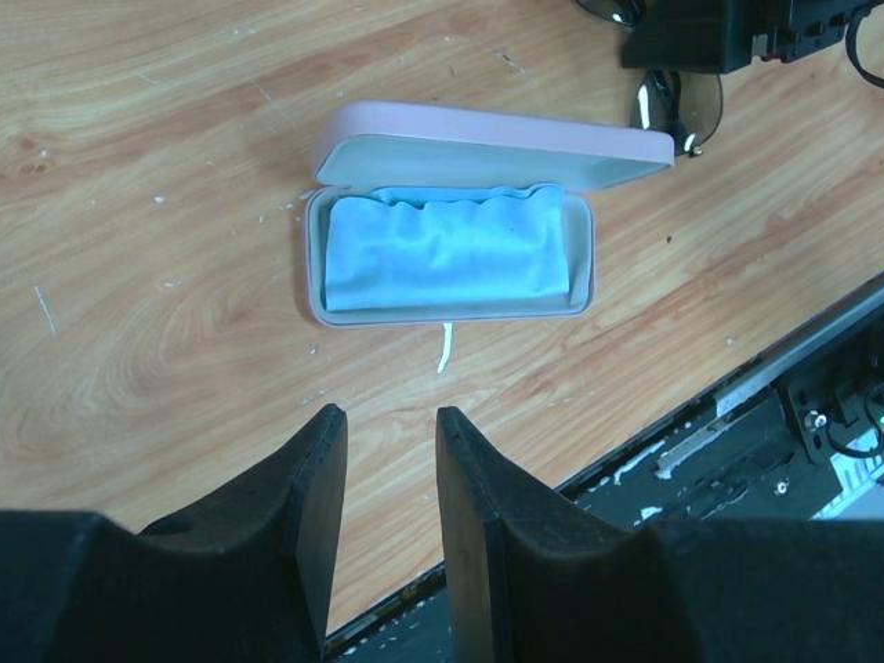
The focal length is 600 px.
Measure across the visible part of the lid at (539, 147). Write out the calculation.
True size ≈ 15.8 cm
Endpoints: (317, 143), (673, 150)
Apparent size = √((673 − 317)² + (150 − 143)²) = 356 px
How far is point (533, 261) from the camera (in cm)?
33.0
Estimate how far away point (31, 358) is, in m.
0.27
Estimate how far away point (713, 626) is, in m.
0.03
